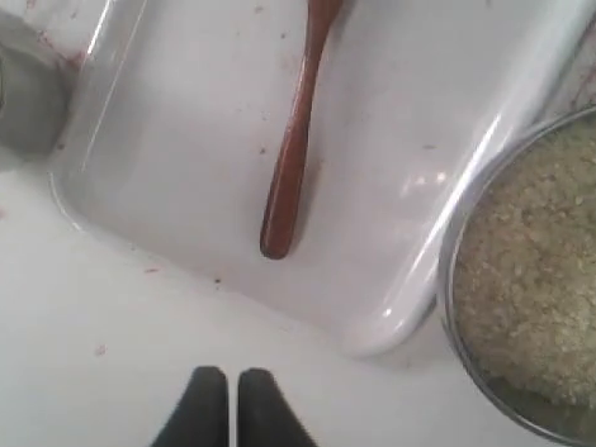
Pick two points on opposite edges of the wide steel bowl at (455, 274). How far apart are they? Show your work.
True size ≈ 12.1 cm
Edge pixels: (540, 128), (540, 432)
Size in pixels = 432 − 128 = 304 px
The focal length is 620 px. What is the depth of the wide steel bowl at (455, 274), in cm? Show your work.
Depth = focal length × true size / size in pixels = 620 × 12.1 / 304 = 24.7 cm
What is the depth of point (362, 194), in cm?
30.1
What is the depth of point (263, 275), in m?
0.310
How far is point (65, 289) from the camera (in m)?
0.322
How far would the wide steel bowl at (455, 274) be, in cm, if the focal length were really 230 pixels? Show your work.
Depth = focal length × true size / size in pixels = 230 × 12.1 / 304 = 9.2 cm
